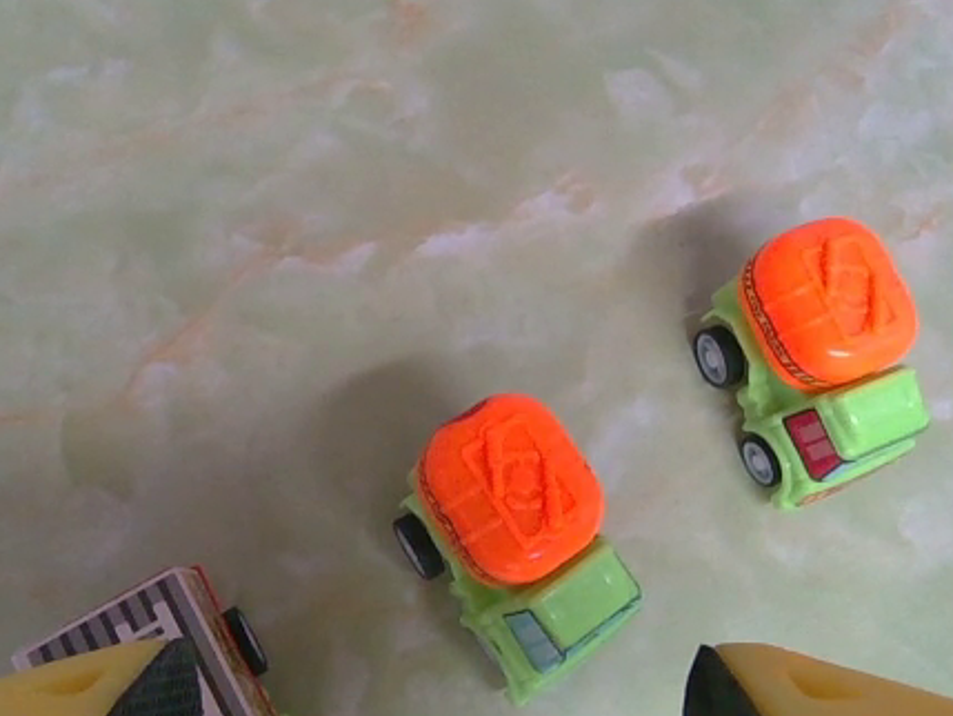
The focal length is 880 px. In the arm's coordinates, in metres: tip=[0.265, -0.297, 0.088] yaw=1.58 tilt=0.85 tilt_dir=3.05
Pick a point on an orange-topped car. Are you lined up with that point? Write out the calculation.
Orange-topped car: pixel (503, 512)
Spot straight below the gripper: (401, 641)
Error right in the image ~ 0.013 m
Error up in the image ~ 0.019 m
Image right, in the arm's axes = (cos(yaw), sin(yaw)) = (cos(1.58), sin(1.58)) = (-0.009, 1.000)
Image up, in the arm's axes = (-sin(yaw), cos(yaw)) = (-1.000, -0.009)
Move = error right * image right + error up * image up = 0.013 * (-0.009, 1.000) + 0.019 * (-1.000, -0.009) = (-0.019, 0.013) m
Goal = tip + move = (0.265, -0.297) + (-0.019, 0.013) = (0.246, -0.284) m
Length of the move = sqrt((-0.019)**2 + 0.013**2) = 0.023 m
Lined up (within 0.02 m)? 0.023 >= 0.02, so no
